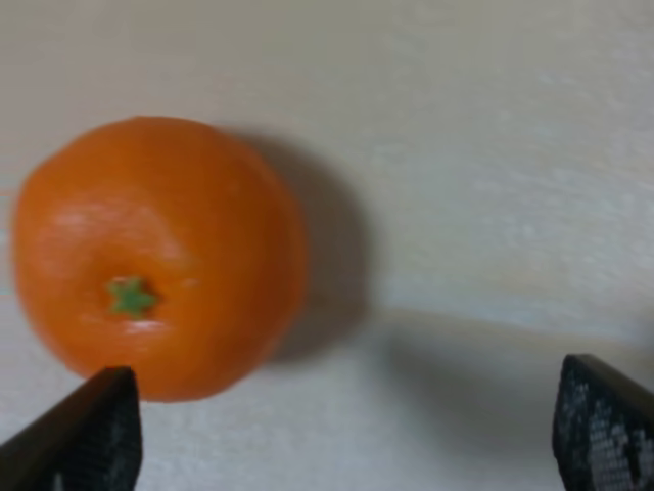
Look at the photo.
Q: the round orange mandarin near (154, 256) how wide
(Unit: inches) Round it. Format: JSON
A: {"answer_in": 3}
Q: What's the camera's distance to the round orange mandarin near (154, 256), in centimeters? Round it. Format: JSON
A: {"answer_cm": 14}
